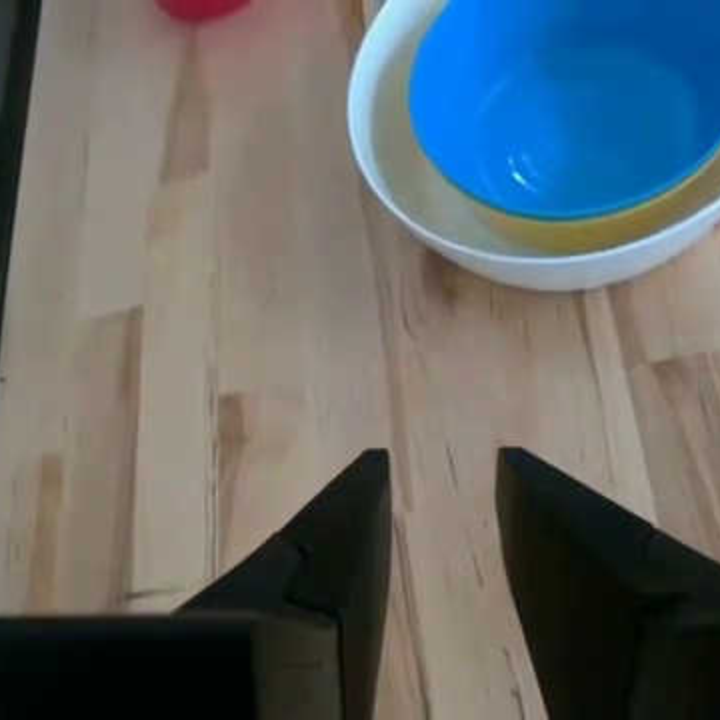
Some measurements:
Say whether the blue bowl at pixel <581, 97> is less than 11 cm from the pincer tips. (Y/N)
N
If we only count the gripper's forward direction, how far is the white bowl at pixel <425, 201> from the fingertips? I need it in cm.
14.5
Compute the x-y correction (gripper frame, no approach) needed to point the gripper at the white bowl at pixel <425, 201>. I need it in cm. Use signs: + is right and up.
0.1, 2.8
